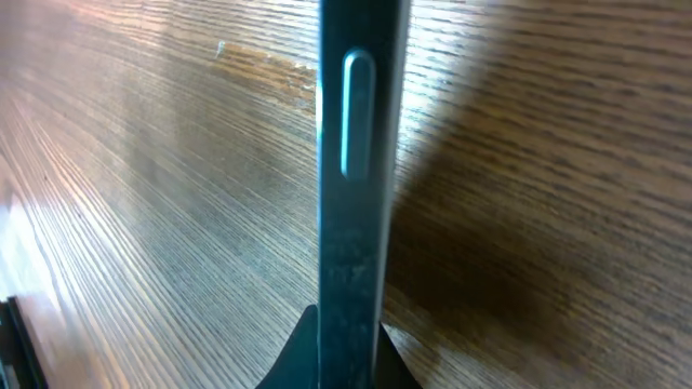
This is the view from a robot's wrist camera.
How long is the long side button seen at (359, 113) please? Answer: Approximately 1.8 cm.
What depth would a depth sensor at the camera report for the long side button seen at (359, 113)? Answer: Approximately 4.8 cm.
